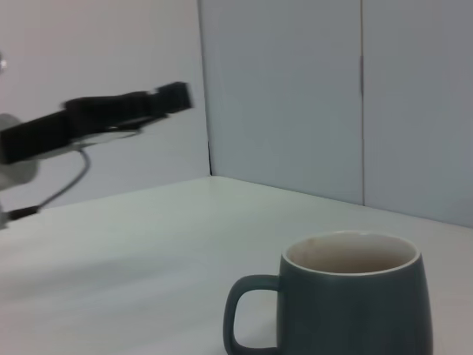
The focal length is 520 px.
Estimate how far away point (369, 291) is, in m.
0.28
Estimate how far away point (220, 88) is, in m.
0.99
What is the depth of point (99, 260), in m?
0.61
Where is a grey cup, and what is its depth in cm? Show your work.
Pixel: (356, 327)
Edges: (223, 324), (431, 324)
Size in the image = 431 - 223 = 208 px
Physical size: about 12.3 cm
Distance = focal length * physical size / size in the image = 520 * 12.3 / 208 = 30.8 cm
